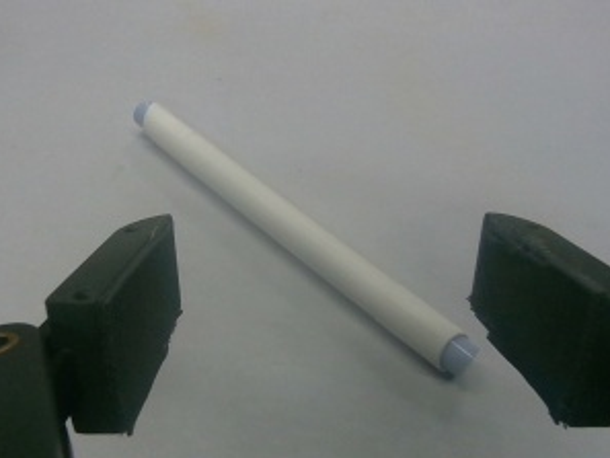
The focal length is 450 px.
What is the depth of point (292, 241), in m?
0.143
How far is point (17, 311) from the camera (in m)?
0.136
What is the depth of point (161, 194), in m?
0.161
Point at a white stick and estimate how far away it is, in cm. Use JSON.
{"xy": [387, 302], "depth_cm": 13.0}
